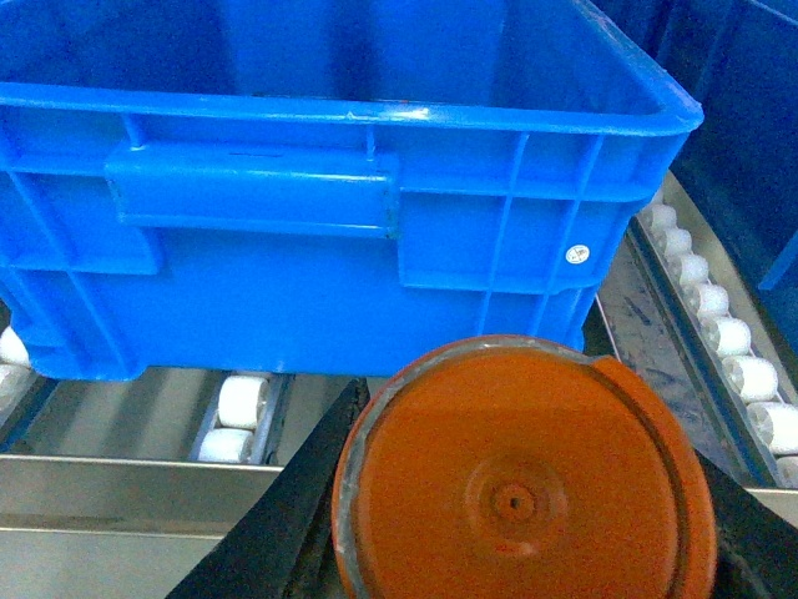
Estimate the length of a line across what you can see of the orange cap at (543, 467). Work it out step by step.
Real span: about 4.7 cm
Edges: (338, 467), (700, 467)
Apparent span = 700 - 338 = 362 px
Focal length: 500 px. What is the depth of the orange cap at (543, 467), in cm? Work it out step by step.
Depth = focal length * real span / apparent span = 500 * 4.7 / 362 = 6.5 cm
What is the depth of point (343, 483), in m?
0.065
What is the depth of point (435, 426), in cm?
6.6
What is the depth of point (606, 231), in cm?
20.0
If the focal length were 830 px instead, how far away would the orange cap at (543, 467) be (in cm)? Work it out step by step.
Depth = focal length * real span / apparent span = 830 * 4.7 / 362 = 10.8 cm
